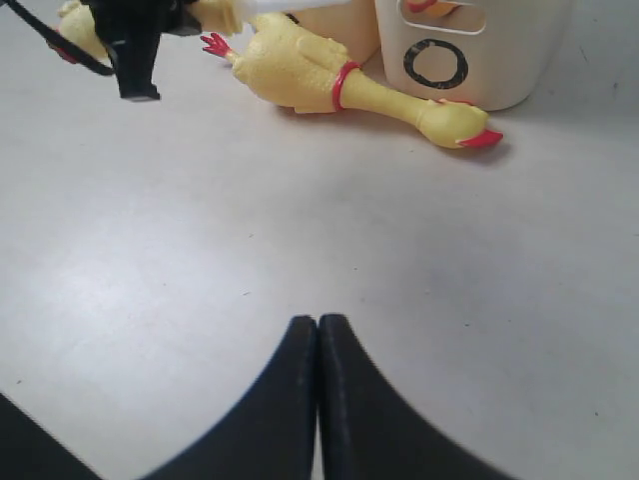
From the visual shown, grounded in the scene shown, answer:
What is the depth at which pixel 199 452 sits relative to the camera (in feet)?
0.21

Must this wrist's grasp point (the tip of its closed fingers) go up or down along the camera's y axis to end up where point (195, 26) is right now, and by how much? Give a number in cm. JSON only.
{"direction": "up", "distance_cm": 16.0}

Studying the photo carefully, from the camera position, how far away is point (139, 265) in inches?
17.96

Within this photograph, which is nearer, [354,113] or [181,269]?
[181,269]

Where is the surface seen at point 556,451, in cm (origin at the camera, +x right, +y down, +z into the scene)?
(14.9, 14.4, 30.9)

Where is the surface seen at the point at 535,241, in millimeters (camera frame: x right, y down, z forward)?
(176, 18, 400)

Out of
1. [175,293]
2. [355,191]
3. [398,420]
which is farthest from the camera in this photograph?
[355,191]

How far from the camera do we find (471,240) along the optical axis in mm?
411

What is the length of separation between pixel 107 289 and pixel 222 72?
0.31 meters

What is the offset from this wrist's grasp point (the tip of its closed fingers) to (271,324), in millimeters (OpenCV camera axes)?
(-37, 53, 276)

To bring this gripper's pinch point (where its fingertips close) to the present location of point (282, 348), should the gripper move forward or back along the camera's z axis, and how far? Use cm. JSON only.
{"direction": "back", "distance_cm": 2.2}

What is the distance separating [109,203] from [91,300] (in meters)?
0.12

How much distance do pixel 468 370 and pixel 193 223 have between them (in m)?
0.28

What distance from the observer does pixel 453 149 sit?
47.5cm

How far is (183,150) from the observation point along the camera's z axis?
543 millimetres

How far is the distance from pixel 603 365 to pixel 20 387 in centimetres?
44.0

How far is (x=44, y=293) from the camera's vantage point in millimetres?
456

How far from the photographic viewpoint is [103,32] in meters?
0.29

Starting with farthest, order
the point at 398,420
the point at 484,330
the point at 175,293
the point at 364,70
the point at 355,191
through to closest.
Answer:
the point at 364,70 → the point at 355,191 → the point at 175,293 → the point at 484,330 → the point at 398,420

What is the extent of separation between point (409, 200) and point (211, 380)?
0.23 metres

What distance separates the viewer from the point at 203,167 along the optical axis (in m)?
0.52

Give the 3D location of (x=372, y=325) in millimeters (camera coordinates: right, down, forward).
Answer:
(43, 82, 380)

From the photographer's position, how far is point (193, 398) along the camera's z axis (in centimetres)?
37.0

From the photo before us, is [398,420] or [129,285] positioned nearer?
[398,420]

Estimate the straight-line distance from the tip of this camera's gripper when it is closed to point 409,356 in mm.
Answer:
259

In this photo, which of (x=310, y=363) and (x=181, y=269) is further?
(x=181, y=269)

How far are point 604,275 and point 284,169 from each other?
29.4 centimetres
